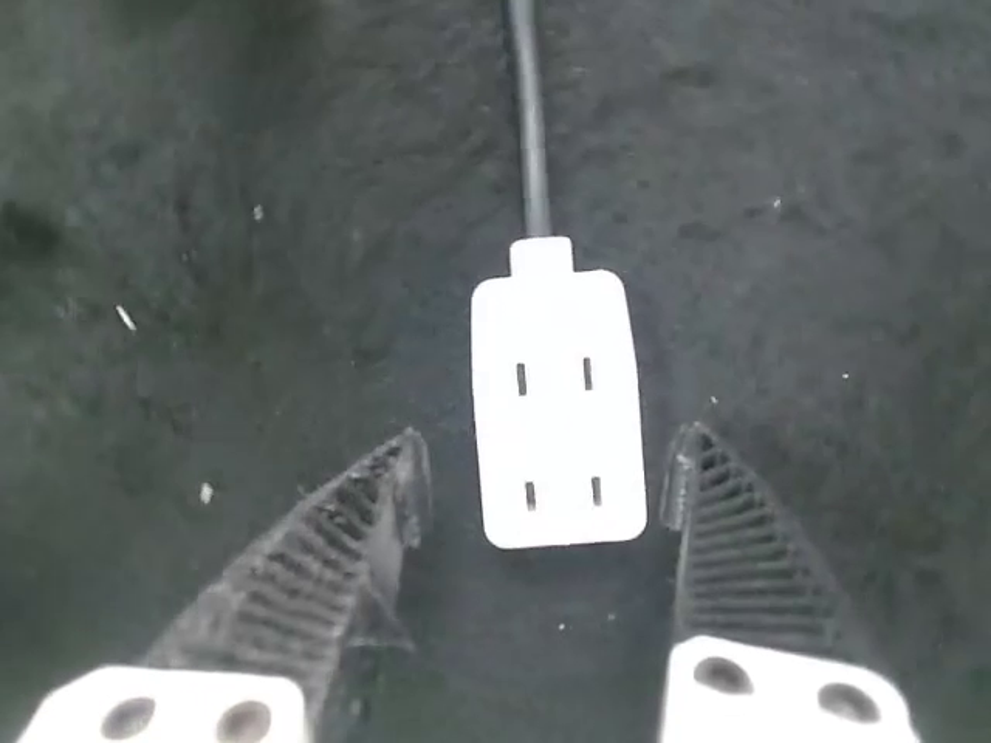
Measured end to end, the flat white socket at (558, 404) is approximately 5.6 cm.
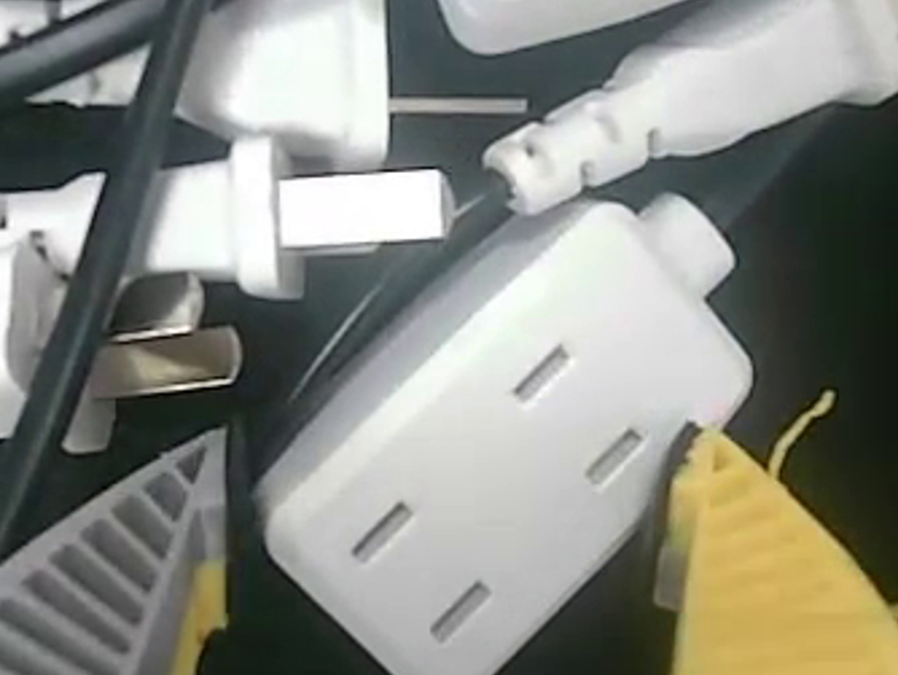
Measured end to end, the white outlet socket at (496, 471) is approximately 5.3 cm.
